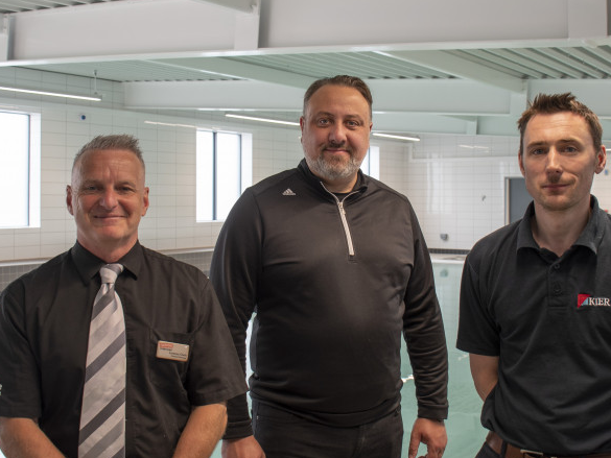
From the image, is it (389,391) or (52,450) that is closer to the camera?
(52,450)

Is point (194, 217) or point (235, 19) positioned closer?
point (235, 19)

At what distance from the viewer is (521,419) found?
181cm

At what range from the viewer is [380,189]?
2326mm

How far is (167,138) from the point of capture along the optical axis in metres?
14.0

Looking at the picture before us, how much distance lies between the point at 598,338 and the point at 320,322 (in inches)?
28.9

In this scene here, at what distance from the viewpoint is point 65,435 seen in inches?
65.0

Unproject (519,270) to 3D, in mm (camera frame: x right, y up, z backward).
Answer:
(565, -109, -1887)

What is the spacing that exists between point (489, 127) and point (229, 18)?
327 inches

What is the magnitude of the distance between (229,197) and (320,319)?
14250 mm

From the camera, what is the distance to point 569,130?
5.79 feet

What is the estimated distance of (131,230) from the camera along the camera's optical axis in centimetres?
177

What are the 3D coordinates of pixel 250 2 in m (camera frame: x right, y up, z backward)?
(-0.46, 1.86, -5.75)

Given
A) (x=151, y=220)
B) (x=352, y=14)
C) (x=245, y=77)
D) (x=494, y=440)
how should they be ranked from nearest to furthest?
(x=494, y=440), (x=352, y=14), (x=245, y=77), (x=151, y=220)

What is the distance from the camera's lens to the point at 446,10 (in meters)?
5.05

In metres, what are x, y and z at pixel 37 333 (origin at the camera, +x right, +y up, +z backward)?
(-0.62, -0.24, -1.65)

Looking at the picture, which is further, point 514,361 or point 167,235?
point 167,235

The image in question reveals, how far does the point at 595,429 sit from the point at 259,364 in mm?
917

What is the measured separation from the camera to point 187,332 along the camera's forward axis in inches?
69.4

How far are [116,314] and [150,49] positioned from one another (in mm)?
4973

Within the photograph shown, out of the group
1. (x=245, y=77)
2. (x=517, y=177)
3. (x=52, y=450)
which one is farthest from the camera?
(x=517, y=177)

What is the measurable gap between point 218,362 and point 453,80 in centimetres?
862

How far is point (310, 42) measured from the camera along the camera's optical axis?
217 inches
